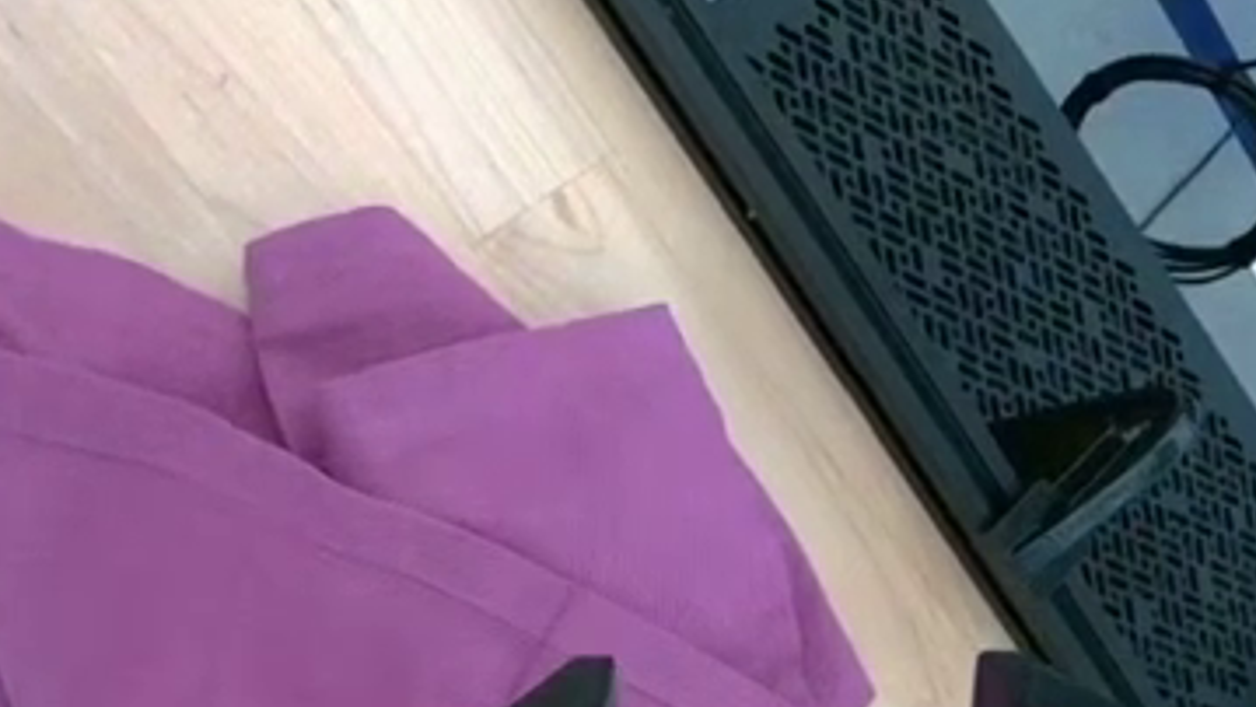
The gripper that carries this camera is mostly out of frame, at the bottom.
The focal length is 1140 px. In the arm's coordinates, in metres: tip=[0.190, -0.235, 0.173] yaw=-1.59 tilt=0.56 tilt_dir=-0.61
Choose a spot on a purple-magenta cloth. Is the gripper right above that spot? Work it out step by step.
Purple-magenta cloth: pixel (316, 642)
Going straight down, the gripper lands at: (515, 655)
Error right in the picture ~ -0.040 m
Error up in the picture ~ 0.002 m
Picture right, in the arm's axes = (cos(yaw), sin(yaw)) = (cos(-1.59), sin(-1.59)) = (-0.019, -1.000)
Picture up, in the arm's axes = (-sin(yaw), cos(yaw)) = (1.000, -0.019)
Move = error right * picture right + error up * picture up = -0.040 * (-0.019, -1.000) + 0.002 * (1.000, -0.019) = (0.003, 0.040) m
Target = tip + move = (0.190, -0.235) + (0.003, 0.040) = (0.193, -0.195) m
Length of the move = sqrt(0.003**2 + 0.040**2) = 0.040 m
Lined up (within 0.02 m)? 0.040 >= 0.02, so no
